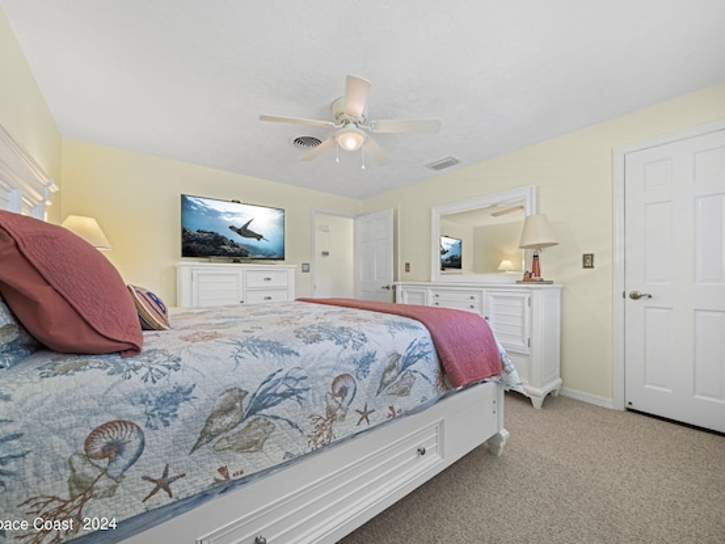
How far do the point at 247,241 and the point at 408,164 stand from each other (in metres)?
2.12

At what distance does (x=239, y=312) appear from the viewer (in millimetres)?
1693

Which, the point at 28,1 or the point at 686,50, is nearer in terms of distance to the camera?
the point at 28,1

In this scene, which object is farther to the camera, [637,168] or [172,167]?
[172,167]

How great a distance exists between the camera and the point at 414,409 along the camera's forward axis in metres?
1.28

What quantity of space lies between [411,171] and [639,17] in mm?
2179

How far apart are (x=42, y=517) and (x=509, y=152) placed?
368 centimetres

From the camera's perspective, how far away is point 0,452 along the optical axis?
507 millimetres

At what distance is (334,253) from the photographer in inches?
221

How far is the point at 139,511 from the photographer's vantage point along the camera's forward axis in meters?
0.65

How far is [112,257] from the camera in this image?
114 inches

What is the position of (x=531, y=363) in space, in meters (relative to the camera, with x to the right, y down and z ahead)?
(1.36, 0.74, 2.48)

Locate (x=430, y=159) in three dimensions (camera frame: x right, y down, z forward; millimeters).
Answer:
(716, -1209, 3207)

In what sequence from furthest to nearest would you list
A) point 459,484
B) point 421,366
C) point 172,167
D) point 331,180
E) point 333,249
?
point 333,249 > point 331,180 > point 172,167 > point 459,484 > point 421,366

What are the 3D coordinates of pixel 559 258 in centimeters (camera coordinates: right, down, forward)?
(176, -12, 276)

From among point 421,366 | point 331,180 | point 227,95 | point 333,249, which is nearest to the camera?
point 421,366

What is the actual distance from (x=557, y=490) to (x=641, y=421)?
1.29 metres

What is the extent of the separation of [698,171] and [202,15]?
3202 millimetres

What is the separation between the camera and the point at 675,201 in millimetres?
2205

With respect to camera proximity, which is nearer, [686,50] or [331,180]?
[686,50]

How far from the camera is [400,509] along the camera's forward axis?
4.41 ft

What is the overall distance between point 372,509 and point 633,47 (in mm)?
2649

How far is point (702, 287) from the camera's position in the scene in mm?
2110
